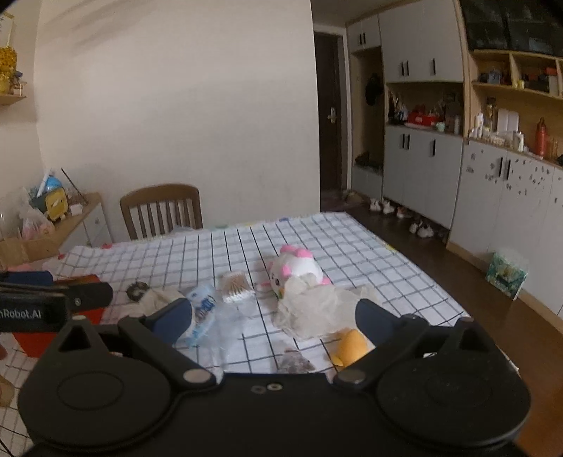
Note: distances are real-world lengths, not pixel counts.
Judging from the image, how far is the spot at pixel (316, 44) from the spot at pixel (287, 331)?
3378 millimeters
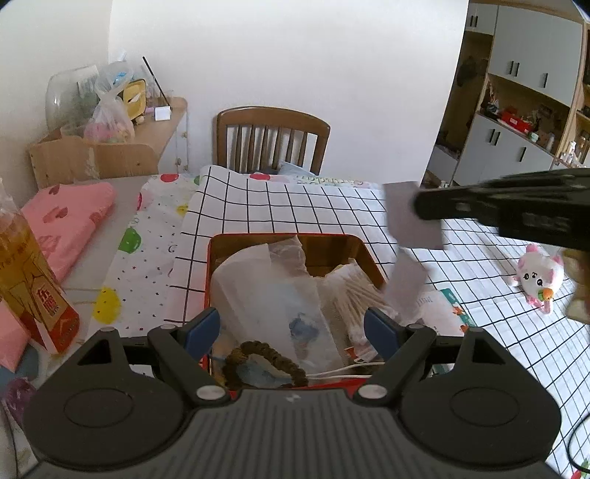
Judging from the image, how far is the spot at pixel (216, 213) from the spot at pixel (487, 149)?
2681 millimeters
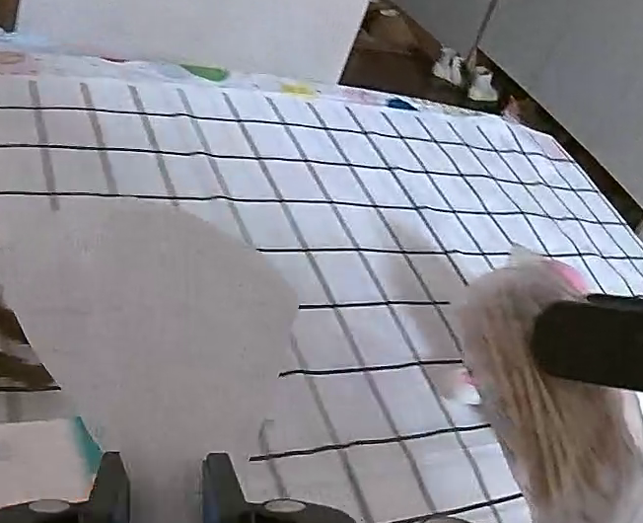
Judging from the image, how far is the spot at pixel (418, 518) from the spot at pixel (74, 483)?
169 millimeters
